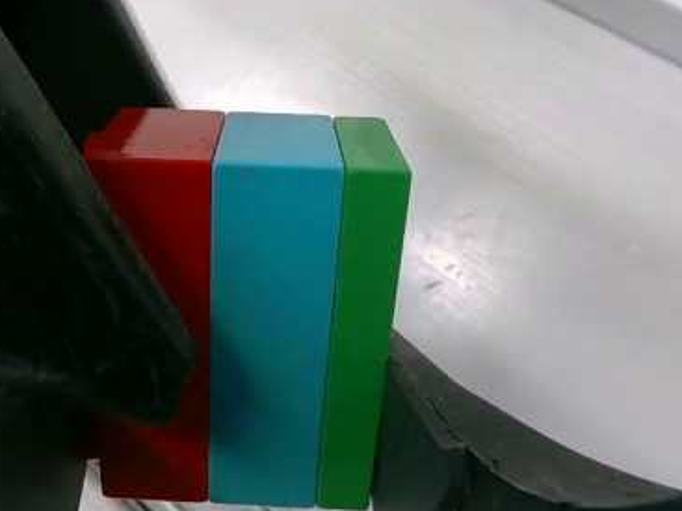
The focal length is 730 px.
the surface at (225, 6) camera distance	38.1 centimetres
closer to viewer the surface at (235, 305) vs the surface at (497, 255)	the surface at (235, 305)
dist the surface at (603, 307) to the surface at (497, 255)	4.8 centimetres
